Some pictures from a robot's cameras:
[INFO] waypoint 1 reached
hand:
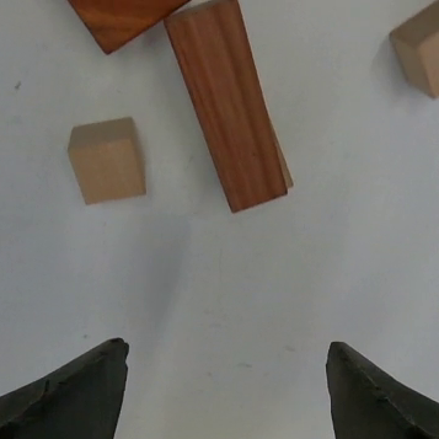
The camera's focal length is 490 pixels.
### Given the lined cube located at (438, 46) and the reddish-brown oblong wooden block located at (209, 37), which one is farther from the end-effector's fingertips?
lined cube

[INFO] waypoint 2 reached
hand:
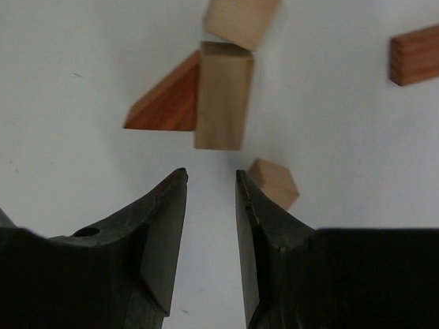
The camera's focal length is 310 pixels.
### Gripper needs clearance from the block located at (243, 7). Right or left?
left

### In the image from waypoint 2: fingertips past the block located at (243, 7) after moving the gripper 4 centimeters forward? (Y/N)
N

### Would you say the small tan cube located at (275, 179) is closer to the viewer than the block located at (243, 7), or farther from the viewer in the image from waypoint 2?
farther

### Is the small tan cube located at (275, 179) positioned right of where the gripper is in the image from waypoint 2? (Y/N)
Y

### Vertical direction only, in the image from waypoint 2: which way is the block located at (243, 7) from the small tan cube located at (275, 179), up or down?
up

